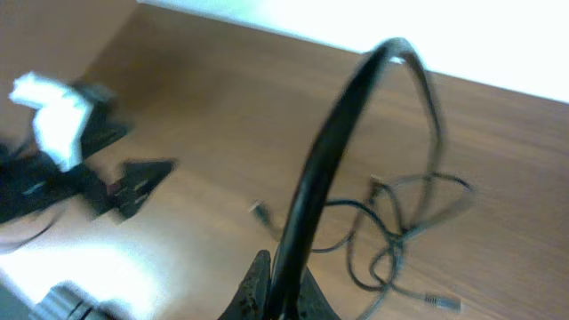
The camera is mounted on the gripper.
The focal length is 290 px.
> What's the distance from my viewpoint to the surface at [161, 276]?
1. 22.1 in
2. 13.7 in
1
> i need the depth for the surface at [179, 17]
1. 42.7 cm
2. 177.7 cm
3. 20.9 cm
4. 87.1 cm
4
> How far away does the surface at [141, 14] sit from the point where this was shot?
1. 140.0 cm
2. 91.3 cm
2
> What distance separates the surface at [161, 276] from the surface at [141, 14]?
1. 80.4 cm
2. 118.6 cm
1
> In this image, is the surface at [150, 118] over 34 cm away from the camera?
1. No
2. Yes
2
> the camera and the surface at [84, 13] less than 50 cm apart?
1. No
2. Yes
1
